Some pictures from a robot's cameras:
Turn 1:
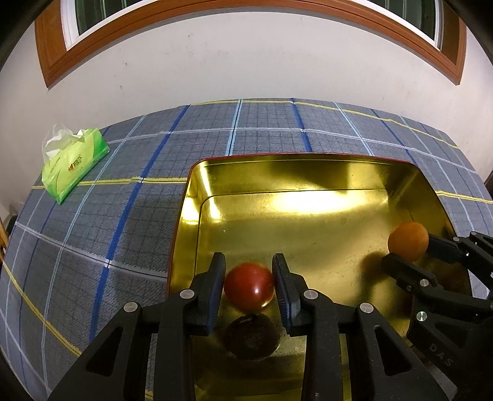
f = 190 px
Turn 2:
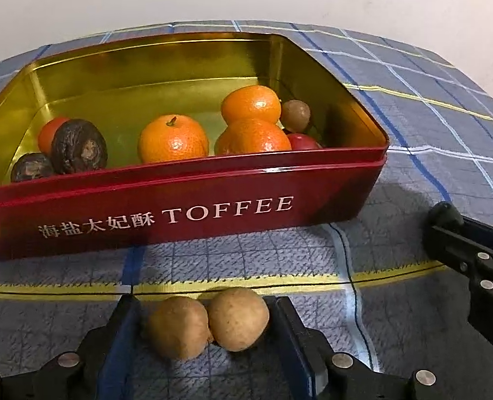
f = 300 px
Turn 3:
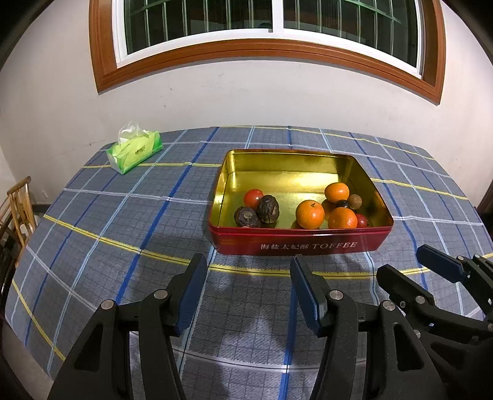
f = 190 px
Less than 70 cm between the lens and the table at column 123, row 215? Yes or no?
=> Yes
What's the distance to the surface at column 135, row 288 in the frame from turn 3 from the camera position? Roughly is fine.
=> That's 19 cm.
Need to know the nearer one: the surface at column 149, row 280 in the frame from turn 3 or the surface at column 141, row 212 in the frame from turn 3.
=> Closer: the surface at column 149, row 280 in the frame from turn 3
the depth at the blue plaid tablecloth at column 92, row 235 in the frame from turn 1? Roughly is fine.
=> It's roughly 16 cm from the lens.
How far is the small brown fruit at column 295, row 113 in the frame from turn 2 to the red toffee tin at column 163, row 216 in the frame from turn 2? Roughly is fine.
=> Roughly 12 cm.
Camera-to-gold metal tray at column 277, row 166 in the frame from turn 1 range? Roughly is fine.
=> Roughly 16 cm.
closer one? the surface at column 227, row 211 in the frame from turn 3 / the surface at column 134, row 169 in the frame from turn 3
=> It's the surface at column 227, row 211 in the frame from turn 3.
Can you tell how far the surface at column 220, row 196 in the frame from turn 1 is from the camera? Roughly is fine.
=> Close to 18 cm.
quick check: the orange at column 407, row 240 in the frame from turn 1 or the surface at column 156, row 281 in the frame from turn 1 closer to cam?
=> Should be the orange at column 407, row 240 in the frame from turn 1.
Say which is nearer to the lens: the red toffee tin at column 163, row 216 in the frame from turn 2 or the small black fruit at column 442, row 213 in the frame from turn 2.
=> I'd say the red toffee tin.
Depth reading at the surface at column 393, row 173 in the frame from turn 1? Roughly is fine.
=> Roughly 16 cm.
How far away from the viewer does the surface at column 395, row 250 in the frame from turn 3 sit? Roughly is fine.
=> Depth: 21 cm.
